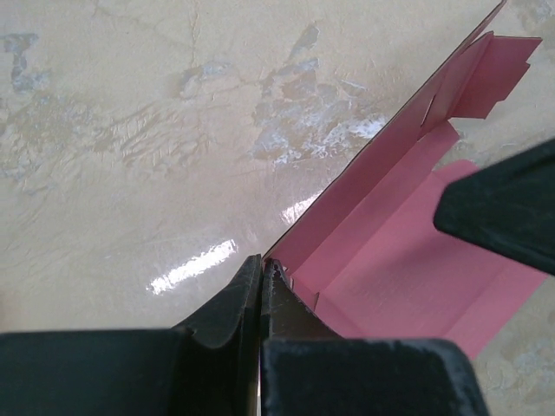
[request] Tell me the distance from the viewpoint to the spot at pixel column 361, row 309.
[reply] About 22.9 centimetres
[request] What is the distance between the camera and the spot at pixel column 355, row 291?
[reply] About 23.2 centimetres
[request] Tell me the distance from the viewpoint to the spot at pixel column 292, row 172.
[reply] About 25.0 centimetres
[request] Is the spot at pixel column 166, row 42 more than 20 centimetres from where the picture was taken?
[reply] Yes
